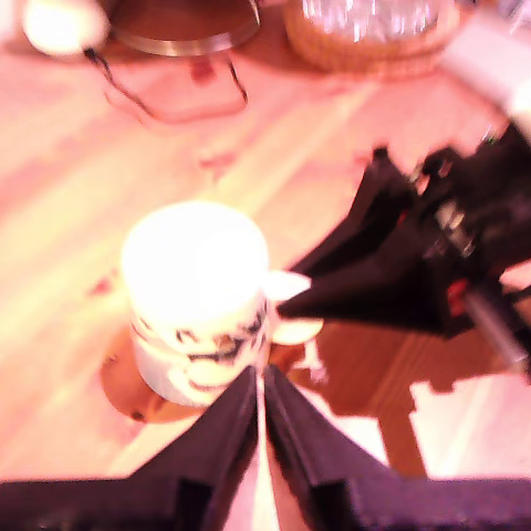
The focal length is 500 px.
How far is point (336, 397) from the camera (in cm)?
29.0
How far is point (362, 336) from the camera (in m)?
0.32
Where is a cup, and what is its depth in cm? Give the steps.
Pixel: (195, 262)
Edge pixels: (131, 314), (263, 292)
Apparent span = sqrt((263 - 131)**2 + (314 - 292)**2) = 134 px
Actual span ~ 6.5 cm
Distance = focal length * actual span / apparent span = 500 * 6.5 / 134 = 24.3 cm
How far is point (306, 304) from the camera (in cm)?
25.8
